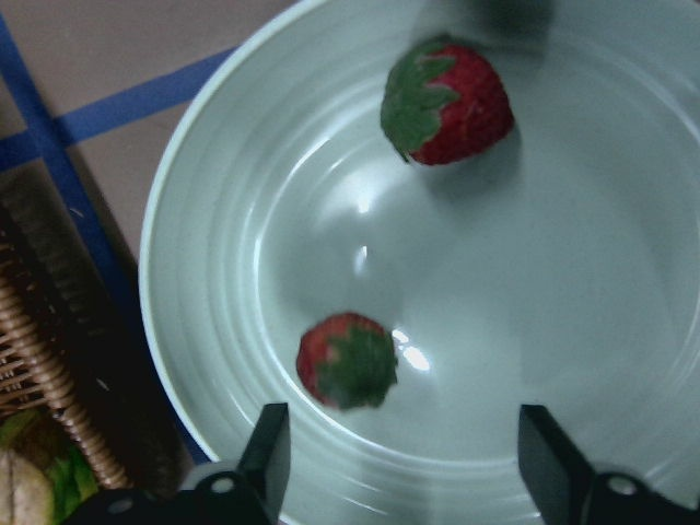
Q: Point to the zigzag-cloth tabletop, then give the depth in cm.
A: not in frame
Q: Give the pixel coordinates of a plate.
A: [219, 273]
